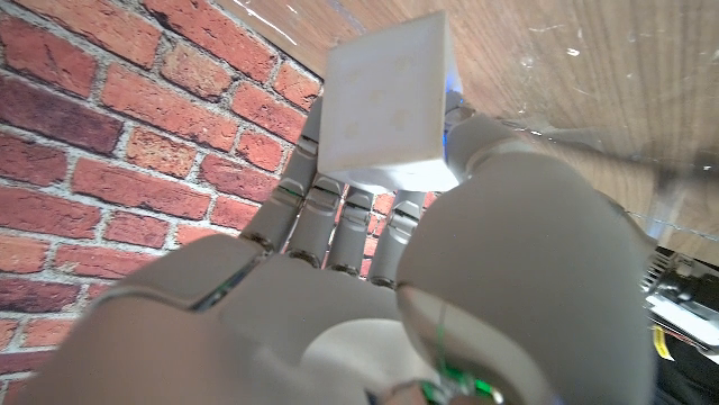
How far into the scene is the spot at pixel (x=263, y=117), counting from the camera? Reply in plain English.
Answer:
The depth of the spot at pixel (x=263, y=117) is 48.9 centimeters.
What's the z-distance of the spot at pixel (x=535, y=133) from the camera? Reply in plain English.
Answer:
The camera is separated from the spot at pixel (x=535, y=133) by 30.6 centimeters.
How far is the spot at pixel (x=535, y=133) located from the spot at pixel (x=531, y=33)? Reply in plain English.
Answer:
The actual distance between the spot at pixel (x=535, y=133) and the spot at pixel (x=531, y=33) is close to 16.8 centimeters.
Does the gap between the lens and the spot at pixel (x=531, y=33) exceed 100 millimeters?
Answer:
Yep
